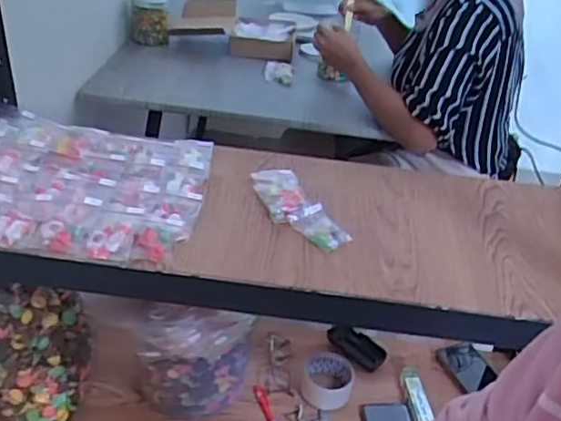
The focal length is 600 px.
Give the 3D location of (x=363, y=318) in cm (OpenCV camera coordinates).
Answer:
(9.7, 12.6, 69.7)

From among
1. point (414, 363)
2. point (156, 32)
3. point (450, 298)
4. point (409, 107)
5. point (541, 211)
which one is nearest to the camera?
point (450, 298)

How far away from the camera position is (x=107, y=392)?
39.68 inches

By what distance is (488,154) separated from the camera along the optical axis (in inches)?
59.91

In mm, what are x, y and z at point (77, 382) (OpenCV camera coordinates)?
(-301, 256, 902)

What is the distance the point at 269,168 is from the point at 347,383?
40.1 centimetres

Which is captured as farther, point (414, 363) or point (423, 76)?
point (423, 76)

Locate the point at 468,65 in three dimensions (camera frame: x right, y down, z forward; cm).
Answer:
(40.0, -30.8, 126.1)

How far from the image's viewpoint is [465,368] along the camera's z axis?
3.779 feet

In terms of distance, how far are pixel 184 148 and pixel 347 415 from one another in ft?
1.694

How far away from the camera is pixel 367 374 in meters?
1.057

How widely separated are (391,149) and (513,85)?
351 millimetres

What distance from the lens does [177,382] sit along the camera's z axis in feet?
2.959

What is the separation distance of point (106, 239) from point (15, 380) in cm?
29.4

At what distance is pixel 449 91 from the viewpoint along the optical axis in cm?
125.5

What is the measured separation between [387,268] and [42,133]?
1.719ft

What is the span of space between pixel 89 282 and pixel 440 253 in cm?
43.8

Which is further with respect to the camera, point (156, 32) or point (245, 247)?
point (156, 32)

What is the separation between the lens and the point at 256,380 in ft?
3.410

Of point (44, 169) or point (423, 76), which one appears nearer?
point (44, 169)

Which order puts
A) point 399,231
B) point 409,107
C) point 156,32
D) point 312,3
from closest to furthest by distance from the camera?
1. point 399,231
2. point 409,107
3. point 156,32
4. point 312,3

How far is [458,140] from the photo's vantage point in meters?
1.407

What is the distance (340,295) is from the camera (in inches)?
27.11
